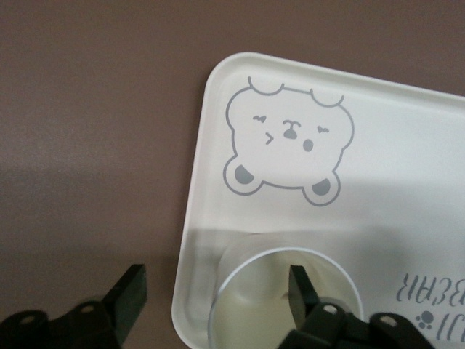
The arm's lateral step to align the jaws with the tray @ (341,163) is 10 cm to the right.
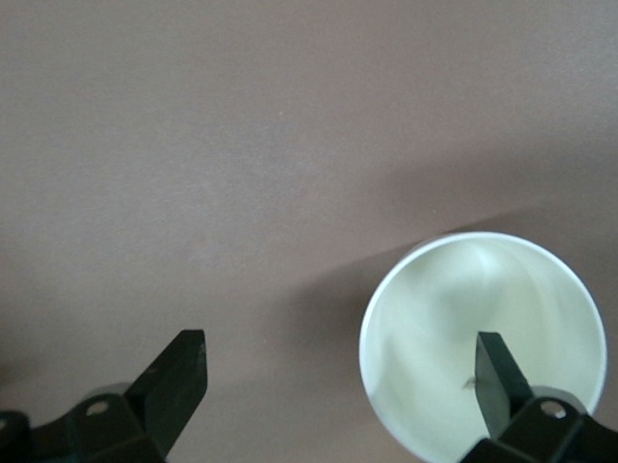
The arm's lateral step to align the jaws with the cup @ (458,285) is 5 cm to the right.
